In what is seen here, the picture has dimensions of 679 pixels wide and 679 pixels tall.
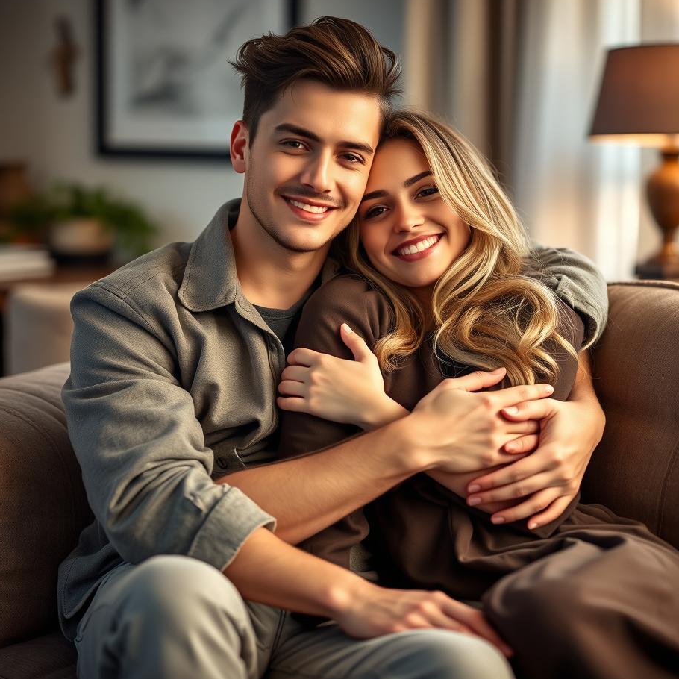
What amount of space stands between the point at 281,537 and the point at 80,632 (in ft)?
1.09

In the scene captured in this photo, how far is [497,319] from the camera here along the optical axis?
64.9 inches

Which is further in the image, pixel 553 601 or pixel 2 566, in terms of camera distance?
pixel 2 566

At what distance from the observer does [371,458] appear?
4.70 ft

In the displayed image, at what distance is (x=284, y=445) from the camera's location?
5.05 ft

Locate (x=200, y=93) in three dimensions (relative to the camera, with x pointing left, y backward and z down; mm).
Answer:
(638, -4335, -1128)

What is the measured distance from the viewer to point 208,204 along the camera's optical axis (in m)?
4.37

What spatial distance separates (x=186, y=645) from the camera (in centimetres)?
116

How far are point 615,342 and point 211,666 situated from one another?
0.93 m

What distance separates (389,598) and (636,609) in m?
0.33

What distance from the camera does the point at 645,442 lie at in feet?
5.20

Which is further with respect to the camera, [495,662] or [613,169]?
[613,169]

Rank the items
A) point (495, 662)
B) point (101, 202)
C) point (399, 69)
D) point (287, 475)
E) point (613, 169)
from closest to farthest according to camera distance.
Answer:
point (495, 662), point (287, 475), point (399, 69), point (613, 169), point (101, 202)

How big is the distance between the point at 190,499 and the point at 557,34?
2.61 m

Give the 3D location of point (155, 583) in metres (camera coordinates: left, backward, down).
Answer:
(0.23, -1.19, 0.30)

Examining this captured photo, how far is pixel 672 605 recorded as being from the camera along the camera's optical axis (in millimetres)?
1321

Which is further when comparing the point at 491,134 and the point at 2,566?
the point at 491,134

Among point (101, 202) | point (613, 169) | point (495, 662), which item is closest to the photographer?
point (495, 662)

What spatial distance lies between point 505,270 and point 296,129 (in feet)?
1.49

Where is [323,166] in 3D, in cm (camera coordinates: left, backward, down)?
(3, -163, -30)

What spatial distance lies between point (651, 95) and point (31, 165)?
343cm

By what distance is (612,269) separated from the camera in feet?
11.1

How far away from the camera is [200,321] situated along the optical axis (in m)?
1.59
